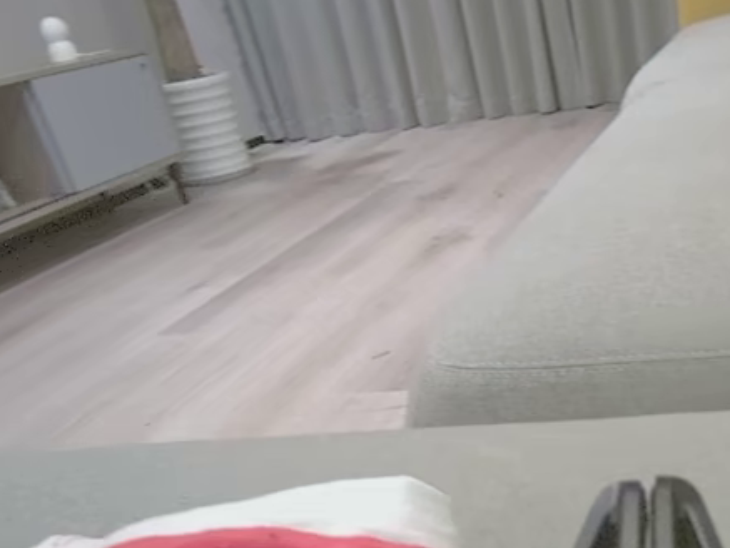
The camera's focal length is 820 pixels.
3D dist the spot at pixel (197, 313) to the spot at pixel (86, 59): 1.21 m
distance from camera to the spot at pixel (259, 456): 0.41 m
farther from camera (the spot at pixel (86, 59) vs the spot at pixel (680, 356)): the spot at pixel (86, 59)
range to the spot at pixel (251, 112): 4.15 m
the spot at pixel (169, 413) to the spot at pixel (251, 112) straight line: 2.82 m
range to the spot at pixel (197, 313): 1.97 m
